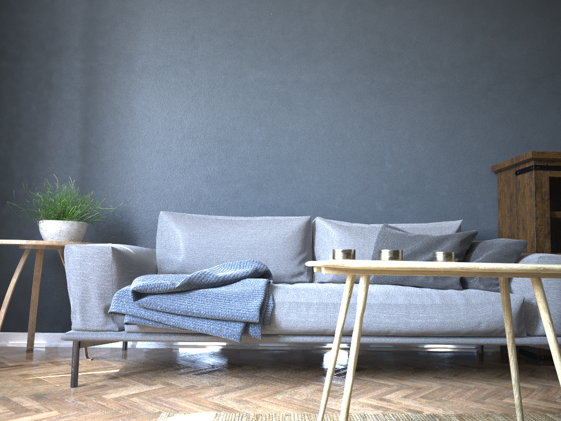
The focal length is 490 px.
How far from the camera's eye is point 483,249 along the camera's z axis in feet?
7.84

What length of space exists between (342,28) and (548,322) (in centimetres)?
240

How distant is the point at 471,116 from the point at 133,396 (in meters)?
2.60

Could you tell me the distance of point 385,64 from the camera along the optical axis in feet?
10.4

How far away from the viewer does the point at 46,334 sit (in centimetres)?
288

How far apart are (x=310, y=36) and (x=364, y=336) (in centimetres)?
200

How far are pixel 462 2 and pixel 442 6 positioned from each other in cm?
14

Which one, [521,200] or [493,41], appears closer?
[521,200]

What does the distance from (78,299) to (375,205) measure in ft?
6.01

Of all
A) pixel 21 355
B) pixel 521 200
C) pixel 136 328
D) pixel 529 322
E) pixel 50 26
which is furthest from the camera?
pixel 50 26

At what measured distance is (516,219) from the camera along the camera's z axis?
2.88 meters

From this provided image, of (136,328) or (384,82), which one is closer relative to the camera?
(136,328)

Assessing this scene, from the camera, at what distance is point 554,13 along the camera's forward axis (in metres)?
3.26

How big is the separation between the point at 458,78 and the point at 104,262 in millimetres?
2479

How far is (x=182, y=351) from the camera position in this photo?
2809 mm

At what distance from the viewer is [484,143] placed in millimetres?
3154

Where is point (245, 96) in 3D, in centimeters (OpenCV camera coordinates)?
(-22, -77, 308)

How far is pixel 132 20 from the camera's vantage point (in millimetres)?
3079

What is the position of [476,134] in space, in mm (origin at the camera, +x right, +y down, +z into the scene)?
(1277, -544, 3158)

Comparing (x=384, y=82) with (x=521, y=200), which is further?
(x=384, y=82)

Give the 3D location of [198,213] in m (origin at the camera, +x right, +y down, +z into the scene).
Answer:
(-0.51, -0.03, 3.00)

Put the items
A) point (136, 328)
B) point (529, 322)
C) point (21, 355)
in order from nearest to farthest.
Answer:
point (136, 328), point (529, 322), point (21, 355)

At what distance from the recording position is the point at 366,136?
3.11 metres
